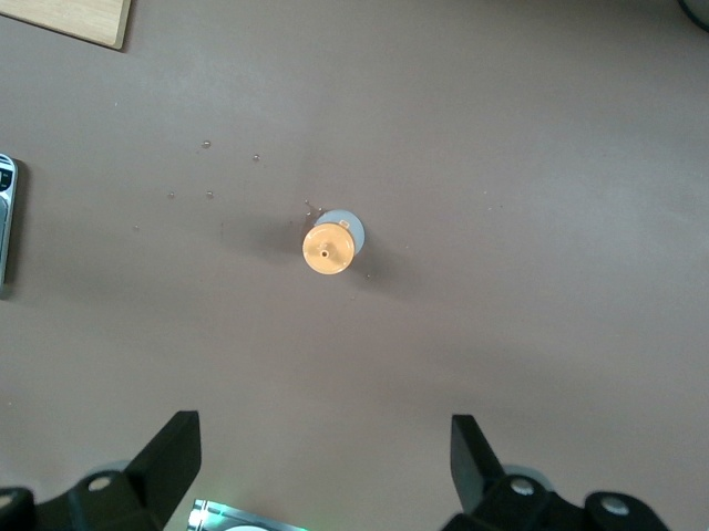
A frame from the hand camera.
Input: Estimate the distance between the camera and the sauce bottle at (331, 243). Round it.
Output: 17 in
